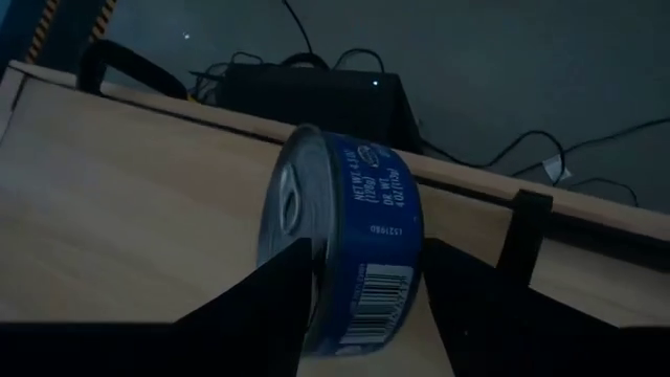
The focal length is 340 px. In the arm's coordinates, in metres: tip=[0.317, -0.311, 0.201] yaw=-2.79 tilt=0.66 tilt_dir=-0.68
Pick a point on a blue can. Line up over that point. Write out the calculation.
Blue can: at (351, 246)
Spot straight below the gripper: (369, 248)
Gap right in the picture ~ 0.000 m
Gap up in the picture ~ 0.000 m
Picture right, in the arm's axes = (cos(yaw), sin(yaw)) = (cos(-2.79), sin(-2.79)) = (-0.939, -0.344)
Picture up, in the arm's axes = (-sin(yaw), cos(yaw)) = (0.344, -0.939)
Move = gap right * picture right + gap up * picture up = 0.000 * (-0.939, -0.344) + 0.000 * (0.344, -0.939) = (0.000, 0.000) m
Target = tip + move = (0.317, -0.311) + (0.000, 0.000) = (0.317, -0.311) m
Length of the move = sqrt(0.000**2 + 0.000**2) = 0.000 m
Lined up before moving (within 0.02 m)? 0.000 < 0.02, so yes
